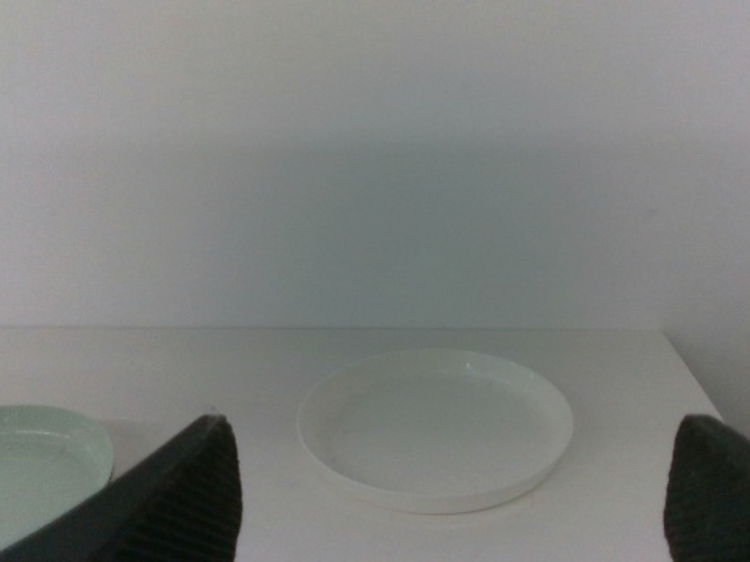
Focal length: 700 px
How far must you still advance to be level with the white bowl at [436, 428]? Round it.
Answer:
0.33 m
